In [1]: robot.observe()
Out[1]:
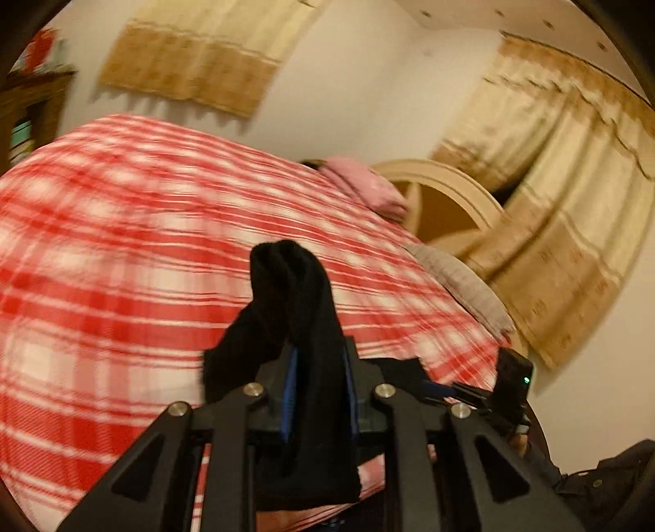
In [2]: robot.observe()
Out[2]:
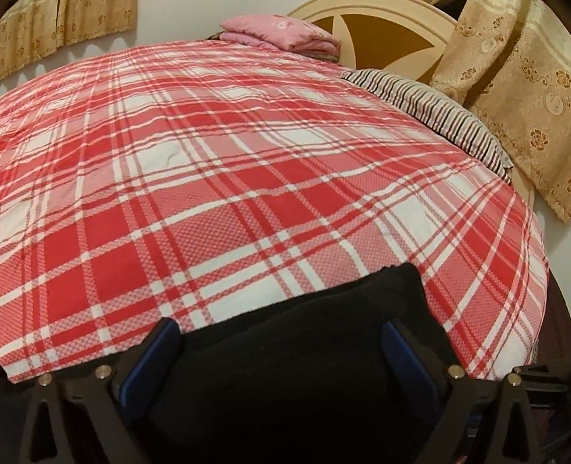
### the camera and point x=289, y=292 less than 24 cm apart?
yep

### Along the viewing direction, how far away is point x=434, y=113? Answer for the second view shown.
53.5 cm or so.

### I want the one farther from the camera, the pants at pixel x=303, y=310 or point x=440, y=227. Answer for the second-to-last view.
Probably point x=440, y=227.

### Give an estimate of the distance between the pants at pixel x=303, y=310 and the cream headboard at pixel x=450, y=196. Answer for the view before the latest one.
Just about 152.3 cm.

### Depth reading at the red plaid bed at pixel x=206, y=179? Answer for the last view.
It's about 18.3 cm away.

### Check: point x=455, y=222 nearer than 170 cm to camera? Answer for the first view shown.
yep

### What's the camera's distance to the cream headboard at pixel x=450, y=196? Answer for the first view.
I'd estimate 130.0 cm.

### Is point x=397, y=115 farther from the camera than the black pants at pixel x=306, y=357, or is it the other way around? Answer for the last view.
Probably point x=397, y=115.

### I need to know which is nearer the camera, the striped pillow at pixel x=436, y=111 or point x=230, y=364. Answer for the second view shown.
Point x=230, y=364 is in front.

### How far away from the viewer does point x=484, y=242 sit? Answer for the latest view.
Approximately 18.9 cm.

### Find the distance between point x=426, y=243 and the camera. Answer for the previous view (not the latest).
It's about 142.3 cm away.

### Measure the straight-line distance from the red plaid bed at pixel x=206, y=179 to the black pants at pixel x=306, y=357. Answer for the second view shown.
They're about 14.9 cm apart.

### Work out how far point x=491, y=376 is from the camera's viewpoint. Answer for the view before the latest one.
Roughly 48.1 cm.

